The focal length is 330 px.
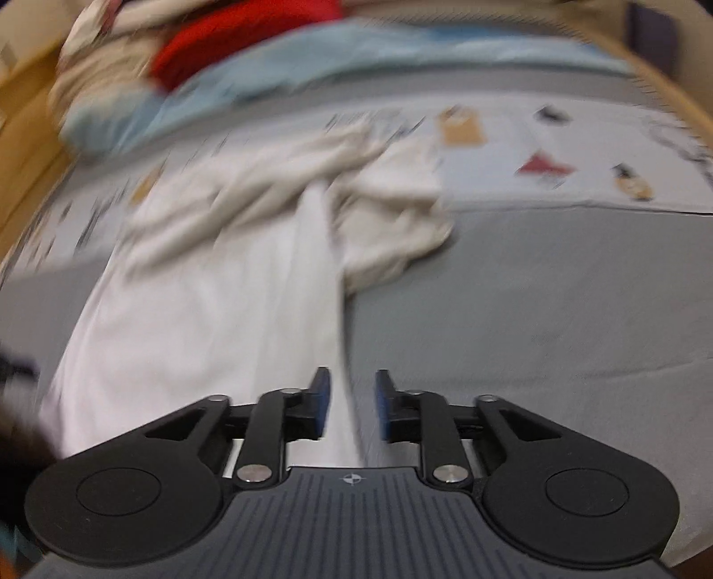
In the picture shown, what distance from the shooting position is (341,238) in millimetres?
355

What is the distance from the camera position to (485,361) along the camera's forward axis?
0.819 ft

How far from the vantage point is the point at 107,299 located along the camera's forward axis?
41.3cm

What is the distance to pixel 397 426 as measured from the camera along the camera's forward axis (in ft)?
0.292

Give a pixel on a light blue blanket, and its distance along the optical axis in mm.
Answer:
(311, 58), 631 mm

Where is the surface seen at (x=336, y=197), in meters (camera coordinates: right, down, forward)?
(-0.018, -0.112, 0.363)

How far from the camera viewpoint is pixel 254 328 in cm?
31.5

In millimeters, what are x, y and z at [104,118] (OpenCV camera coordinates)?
(-795, -580, 738)

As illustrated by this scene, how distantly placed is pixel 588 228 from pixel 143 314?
53.8cm

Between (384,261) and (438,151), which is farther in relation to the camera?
(438,151)

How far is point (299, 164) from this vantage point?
1.317 feet

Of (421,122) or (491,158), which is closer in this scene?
(491,158)

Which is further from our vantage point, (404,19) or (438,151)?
(404,19)

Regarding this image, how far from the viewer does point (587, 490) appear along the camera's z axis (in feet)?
0.143

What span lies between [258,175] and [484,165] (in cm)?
28.7

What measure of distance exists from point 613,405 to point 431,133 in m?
0.419

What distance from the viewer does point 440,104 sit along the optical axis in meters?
0.487

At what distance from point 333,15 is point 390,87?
1.259 ft

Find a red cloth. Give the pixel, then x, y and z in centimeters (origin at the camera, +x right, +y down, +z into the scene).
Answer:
(232, 40), at (-31.0, -66.9, 63.5)
